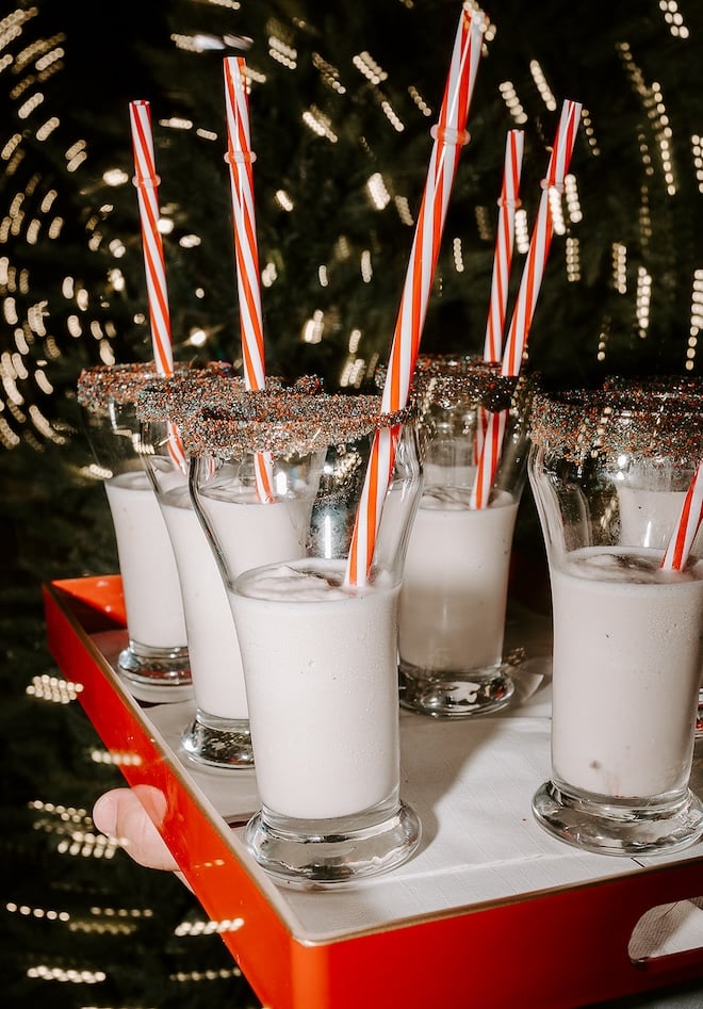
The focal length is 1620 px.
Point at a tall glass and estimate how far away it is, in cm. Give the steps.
Location: (314, 629)
Edge pixels: (293, 399), (340, 880)
Apparent size = √((340 − 293)² + (880 − 399)²) = 483 px
Physical size ≈ 14.9 cm
Distance from the camera = focal length × physical size ÷ apparent size = 1620 × 14.9 ÷ 483 = 50.0 cm
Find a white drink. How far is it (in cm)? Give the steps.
Location: (321, 688)
Edge pixels: (306, 560), (336, 816)
Apparent size = √((336 − 306)² + (816 − 560)²) = 258 px
Physical size ≈ 7.9 cm
Distance from the camera = focal length × physical size ÷ apparent size = 1620 × 7.9 ÷ 258 = 49.6 cm
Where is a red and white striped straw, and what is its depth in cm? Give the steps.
Location: (419, 286)
Edge pixels: (355, 584), (474, 13)
Apparent size = √((474 − 355)² + (584 − 13)²) = 583 px
Physical size ≈ 17.3 cm
Distance from the camera = focal length × physical size ÷ apparent size = 1620 × 17.3 ÷ 583 = 48.1 cm
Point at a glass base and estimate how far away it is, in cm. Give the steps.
Location: (331, 847)
Edge pixels: (250, 851), (419, 841)
Apparent size = √((419 − 250)² + (851 − 841)²) = 169 px
Physical size ≈ 5.2 cm
Distance from the camera = focal length × physical size ÷ apparent size = 1620 × 5.2 ÷ 169 = 49.8 cm
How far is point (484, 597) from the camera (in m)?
0.628
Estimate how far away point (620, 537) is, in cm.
50.9
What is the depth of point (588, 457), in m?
0.497
